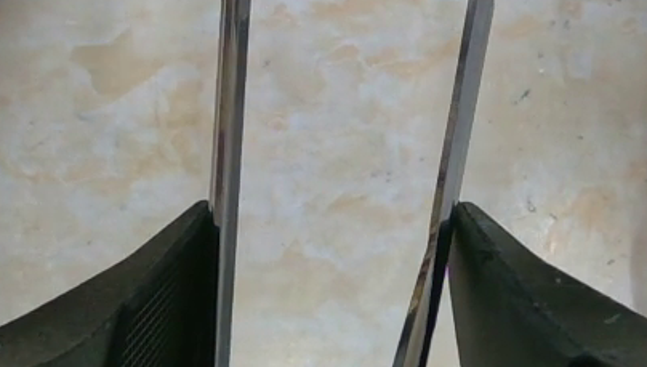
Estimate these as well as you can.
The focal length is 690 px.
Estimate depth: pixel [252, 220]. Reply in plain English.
12.7 inches from the camera.
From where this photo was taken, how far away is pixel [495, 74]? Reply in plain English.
That's 12.7 inches.
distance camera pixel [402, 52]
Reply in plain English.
Estimated at 12.6 inches.
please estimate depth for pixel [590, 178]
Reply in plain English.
Maybe 12.9 inches.
